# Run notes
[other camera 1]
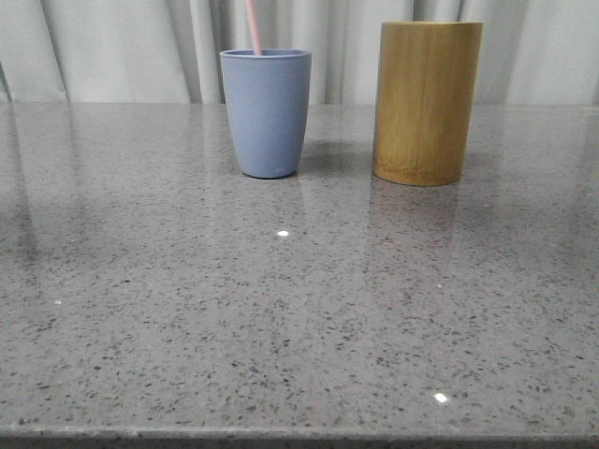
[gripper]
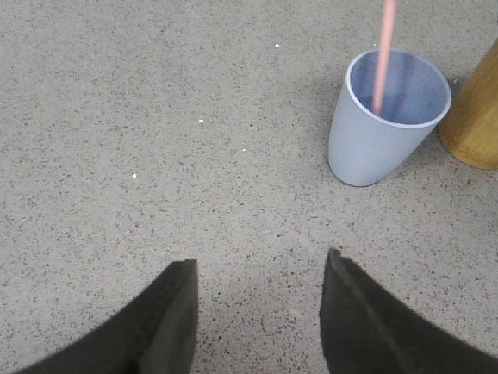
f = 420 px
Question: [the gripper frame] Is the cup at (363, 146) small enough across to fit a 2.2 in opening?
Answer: No.

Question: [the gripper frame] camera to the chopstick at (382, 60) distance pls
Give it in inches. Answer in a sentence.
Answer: The distance from the camera to the chopstick at (382, 60) is 12.3 in.

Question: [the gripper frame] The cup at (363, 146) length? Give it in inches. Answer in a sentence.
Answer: The longest visible dimension of the cup at (363, 146) is 4.5 in.

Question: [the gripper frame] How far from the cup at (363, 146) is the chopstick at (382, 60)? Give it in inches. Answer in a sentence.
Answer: The estimated distance from the cup at (363, 146) to the chopstick at (382, 60) is 2.5 in.

